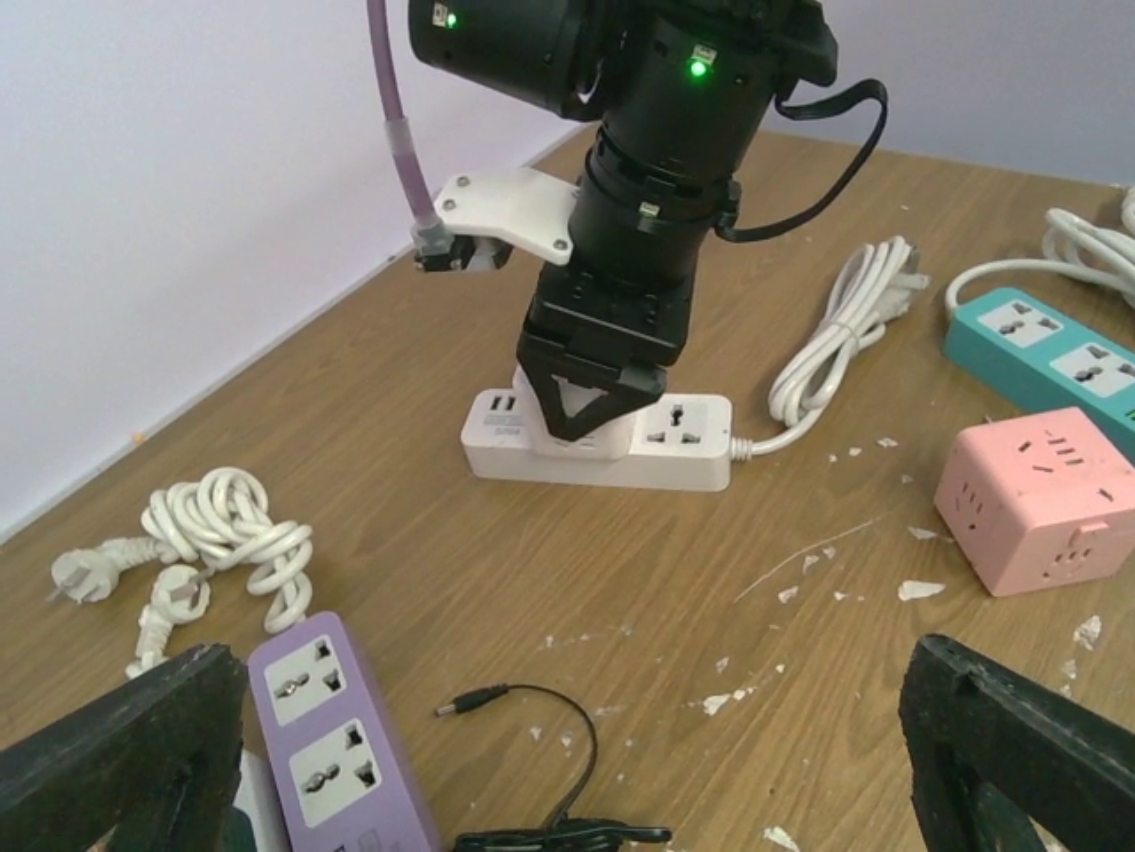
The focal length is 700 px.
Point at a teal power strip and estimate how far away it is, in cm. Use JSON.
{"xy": [1047, 362], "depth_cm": 38.3}
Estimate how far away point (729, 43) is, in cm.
21.7
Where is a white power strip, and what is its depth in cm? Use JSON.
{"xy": [680, 451], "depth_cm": 38.4}
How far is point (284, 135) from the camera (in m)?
0.535
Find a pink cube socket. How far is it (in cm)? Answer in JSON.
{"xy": [1034, 497], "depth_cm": 29.4}
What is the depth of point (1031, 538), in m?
0.292
